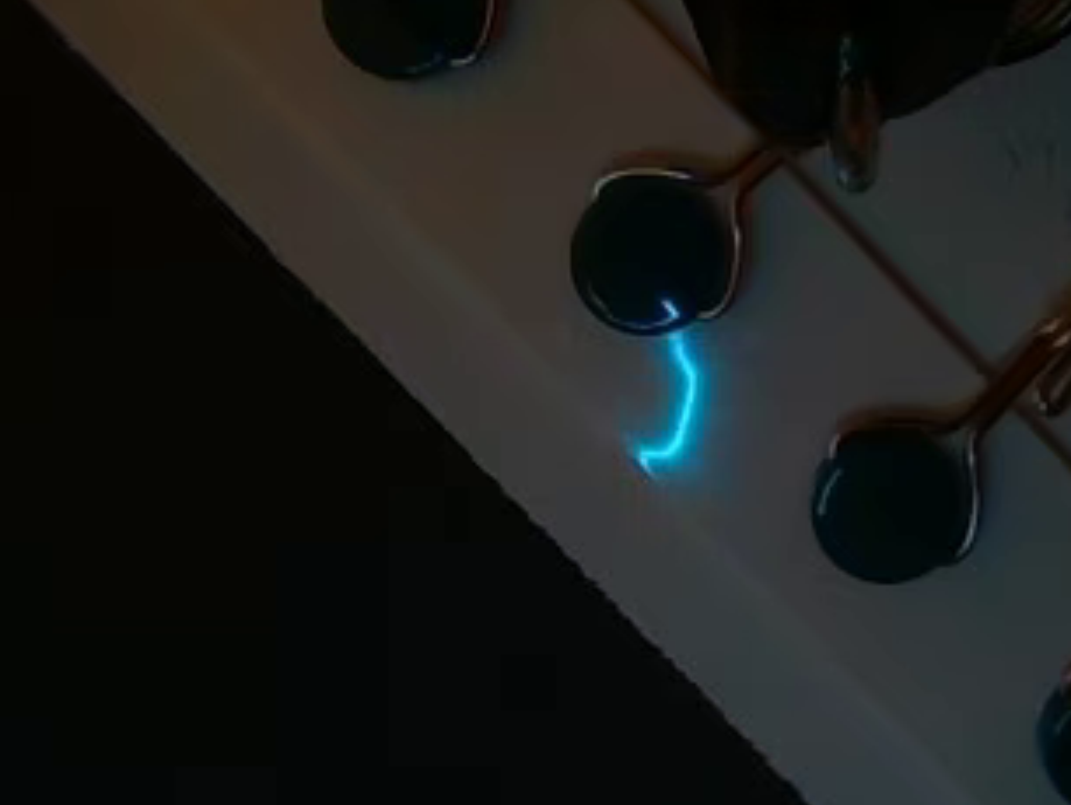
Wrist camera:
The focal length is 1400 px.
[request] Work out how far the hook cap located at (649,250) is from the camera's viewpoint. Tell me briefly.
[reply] Looking through the camera, the hook cap located at (649,250) is about 17.4 centimeters away.
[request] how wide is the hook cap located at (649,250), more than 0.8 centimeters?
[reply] yes
